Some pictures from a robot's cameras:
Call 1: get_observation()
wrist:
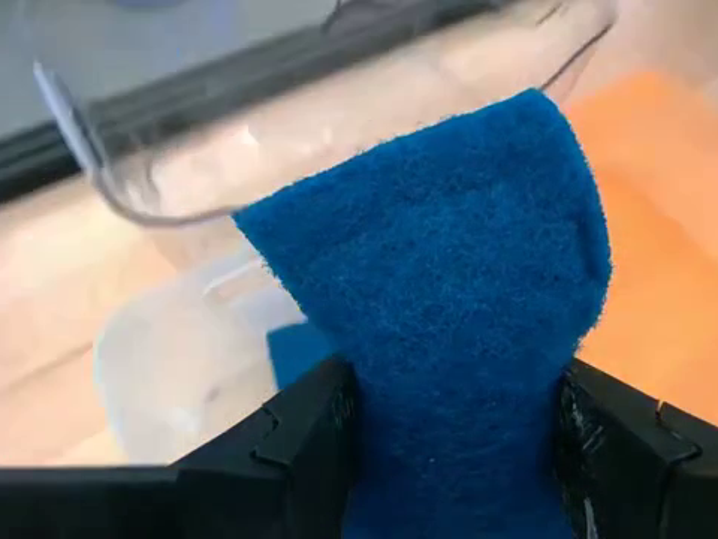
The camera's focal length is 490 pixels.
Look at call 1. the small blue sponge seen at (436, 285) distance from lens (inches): 3.6
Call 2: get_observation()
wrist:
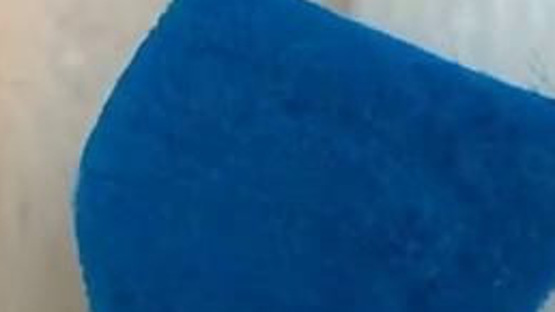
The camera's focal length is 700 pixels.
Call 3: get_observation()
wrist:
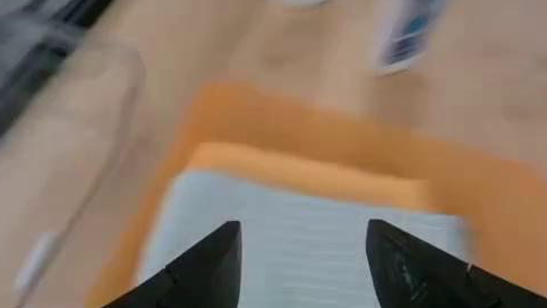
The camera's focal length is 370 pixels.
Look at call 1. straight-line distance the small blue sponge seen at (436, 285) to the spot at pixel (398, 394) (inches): 0.9
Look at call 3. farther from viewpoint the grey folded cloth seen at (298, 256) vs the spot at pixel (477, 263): spot at pixel (477, 263)
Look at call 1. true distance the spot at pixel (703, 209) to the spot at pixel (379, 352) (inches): 12.2
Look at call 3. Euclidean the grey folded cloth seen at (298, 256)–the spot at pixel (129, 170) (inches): 6.8
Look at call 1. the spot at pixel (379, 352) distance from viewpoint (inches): 3.8
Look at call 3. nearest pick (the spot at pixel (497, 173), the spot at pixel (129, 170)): spot at pixel (497, 173)
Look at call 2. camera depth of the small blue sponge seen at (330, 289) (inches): 3.6
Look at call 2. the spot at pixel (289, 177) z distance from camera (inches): 3.5
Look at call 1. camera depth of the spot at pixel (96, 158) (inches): 12.9
